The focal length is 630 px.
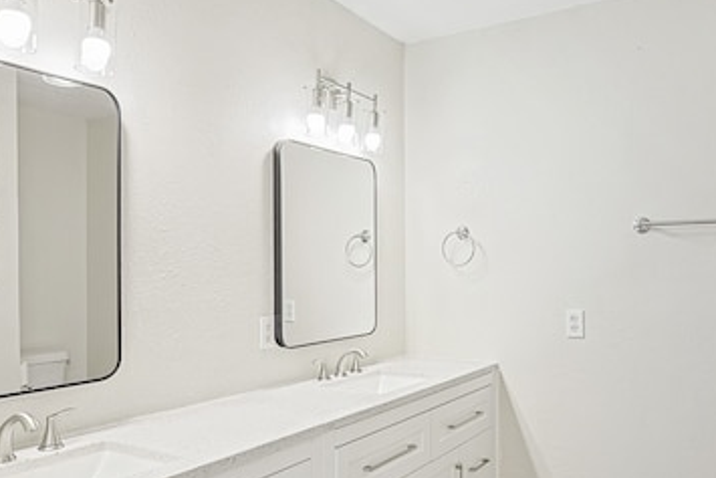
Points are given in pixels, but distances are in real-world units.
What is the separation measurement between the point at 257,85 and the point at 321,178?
1.44 ft

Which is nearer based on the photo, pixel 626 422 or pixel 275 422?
pixel 275 422

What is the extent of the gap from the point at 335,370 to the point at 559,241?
1.09 m

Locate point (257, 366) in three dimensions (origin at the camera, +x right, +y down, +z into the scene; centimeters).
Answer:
(-35, 45, 224)

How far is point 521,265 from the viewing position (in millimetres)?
2726

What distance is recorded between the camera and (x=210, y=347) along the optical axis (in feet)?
6.78

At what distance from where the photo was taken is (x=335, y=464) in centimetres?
177

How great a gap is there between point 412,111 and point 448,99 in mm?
205

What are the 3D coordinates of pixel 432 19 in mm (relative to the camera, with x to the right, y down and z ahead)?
(341, -976, 2861)

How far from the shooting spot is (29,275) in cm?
162

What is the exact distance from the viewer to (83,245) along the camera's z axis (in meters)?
1.74

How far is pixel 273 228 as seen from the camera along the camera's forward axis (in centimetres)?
234

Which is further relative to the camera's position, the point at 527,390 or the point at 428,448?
the point at 527,390

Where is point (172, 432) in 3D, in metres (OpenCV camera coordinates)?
(-0.48, 0.51, 1.67)

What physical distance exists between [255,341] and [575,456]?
1.42 meters

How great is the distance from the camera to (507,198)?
279 cm

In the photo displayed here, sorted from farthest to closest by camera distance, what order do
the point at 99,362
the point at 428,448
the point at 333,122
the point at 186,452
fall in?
the point at 333,122 > the point at 428,448 > the point at 99,362 > the point at 186,452

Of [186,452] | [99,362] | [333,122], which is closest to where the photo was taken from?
[186,452]

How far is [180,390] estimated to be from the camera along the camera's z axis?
196 centimetres

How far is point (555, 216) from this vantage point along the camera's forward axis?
265cm

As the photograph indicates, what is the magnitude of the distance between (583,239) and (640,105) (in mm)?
572

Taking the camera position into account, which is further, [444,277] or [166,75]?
[444,277]

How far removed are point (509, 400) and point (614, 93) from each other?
138 centimetres
